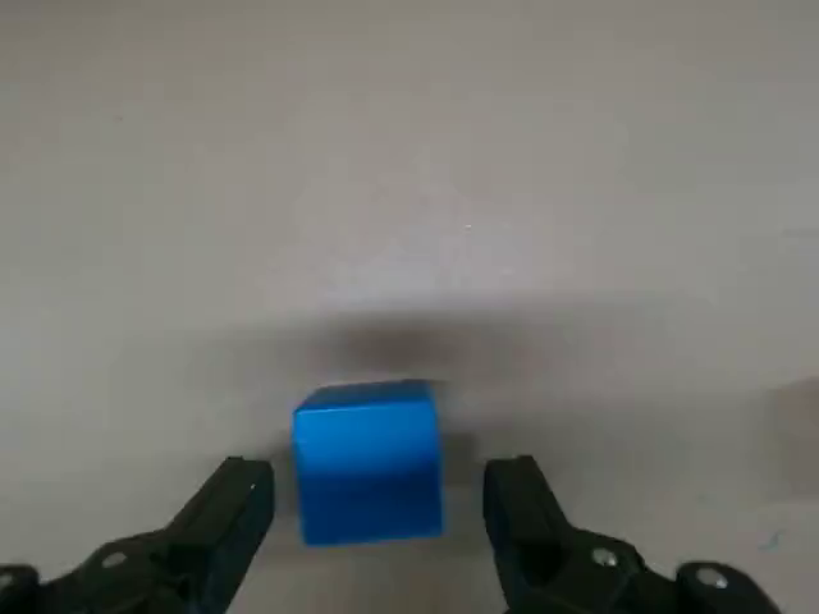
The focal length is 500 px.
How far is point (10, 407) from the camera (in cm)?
21.5
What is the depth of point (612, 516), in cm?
21.6
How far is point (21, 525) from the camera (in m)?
0.215
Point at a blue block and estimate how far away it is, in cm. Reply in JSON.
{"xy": [365, 438], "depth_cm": 16.7}
